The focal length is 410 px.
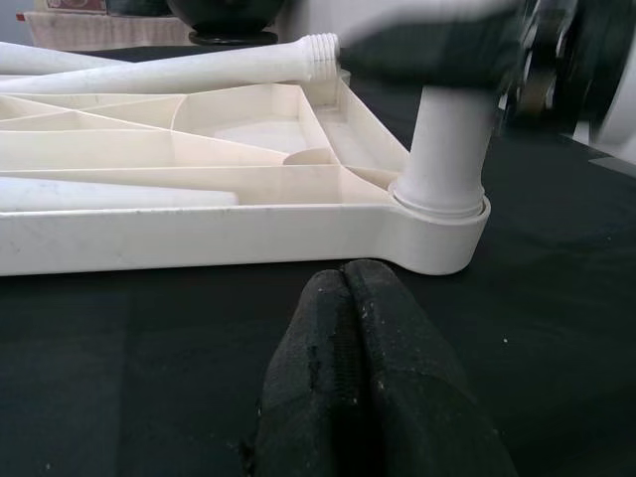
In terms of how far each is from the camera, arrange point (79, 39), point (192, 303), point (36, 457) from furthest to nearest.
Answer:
point (79, 39) > point (192, 303) > point (36, 457)

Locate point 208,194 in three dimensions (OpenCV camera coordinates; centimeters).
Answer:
(-6.2, -2.4, 22.0)

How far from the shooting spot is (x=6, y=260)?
19.5 cm

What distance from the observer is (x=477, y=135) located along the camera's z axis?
0.604ft

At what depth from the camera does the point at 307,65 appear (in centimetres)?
42.0

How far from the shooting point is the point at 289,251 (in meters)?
0.215

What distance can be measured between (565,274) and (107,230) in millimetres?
254

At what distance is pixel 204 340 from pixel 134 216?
0.067 metres

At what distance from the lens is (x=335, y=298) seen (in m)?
0.077

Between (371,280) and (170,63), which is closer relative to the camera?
(371,280)

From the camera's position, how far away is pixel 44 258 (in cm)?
19.7

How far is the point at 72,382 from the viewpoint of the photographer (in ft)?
0.530

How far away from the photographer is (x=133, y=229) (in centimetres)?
19.4

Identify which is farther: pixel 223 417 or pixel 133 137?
pixel 133 137

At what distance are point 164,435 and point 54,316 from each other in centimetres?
8.9

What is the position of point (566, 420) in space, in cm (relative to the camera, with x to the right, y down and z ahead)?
(9.8, 7.3, 16.0)

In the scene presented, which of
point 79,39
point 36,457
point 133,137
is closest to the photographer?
point 36,457

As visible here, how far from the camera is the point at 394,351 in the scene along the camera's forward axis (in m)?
0.063

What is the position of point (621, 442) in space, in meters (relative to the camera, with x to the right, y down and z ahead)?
(0.116, 0.079, 0.155)

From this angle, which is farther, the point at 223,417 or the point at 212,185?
the point at 212,185

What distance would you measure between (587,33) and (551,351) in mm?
135

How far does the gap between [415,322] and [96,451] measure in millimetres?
131

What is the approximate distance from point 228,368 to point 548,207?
0.897 feet
